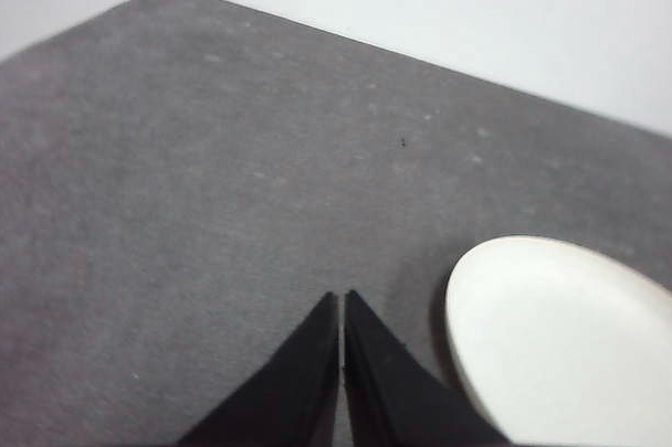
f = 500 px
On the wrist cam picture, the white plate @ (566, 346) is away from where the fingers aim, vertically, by 13.0 centimeters down.
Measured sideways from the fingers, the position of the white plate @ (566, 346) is 13.7 centimeters to the right.
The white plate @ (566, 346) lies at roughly 31.0 centimeters from the camera.
